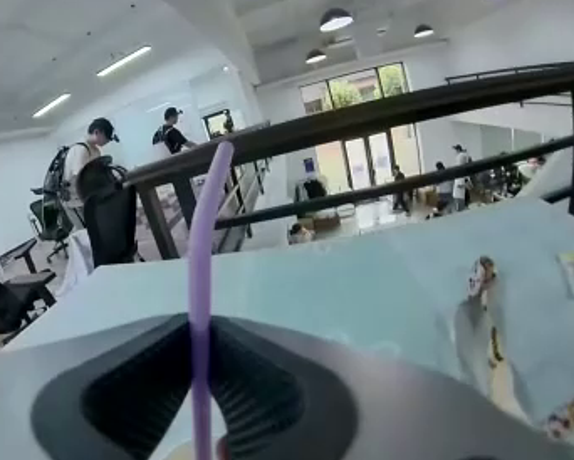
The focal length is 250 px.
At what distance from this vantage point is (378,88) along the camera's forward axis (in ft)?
19.084

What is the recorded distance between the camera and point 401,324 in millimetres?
338

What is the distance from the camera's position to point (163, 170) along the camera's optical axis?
2.174 ft

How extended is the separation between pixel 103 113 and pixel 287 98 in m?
4.591

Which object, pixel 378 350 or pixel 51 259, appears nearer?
pixel 378 350

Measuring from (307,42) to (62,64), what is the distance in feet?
19.198

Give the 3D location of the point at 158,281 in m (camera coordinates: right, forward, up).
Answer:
(-0.306, 0.564, -0.134)

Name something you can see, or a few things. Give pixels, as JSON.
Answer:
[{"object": "straw", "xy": [202, 271]}]

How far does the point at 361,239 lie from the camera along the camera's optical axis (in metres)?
0.571

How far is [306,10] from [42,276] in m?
6.875

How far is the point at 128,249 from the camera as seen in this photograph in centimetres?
110.0

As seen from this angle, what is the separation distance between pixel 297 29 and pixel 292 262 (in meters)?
6.898

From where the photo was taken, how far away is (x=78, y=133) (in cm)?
397.5

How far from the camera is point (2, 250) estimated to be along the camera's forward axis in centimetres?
304.7

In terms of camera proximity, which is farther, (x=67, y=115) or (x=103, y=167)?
(x=67, y=115)

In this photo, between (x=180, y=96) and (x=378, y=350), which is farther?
(x=180, y=96)

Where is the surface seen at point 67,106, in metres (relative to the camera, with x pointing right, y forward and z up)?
(-4.683, 3.729, 2.679)

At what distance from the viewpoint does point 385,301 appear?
1.265 ft
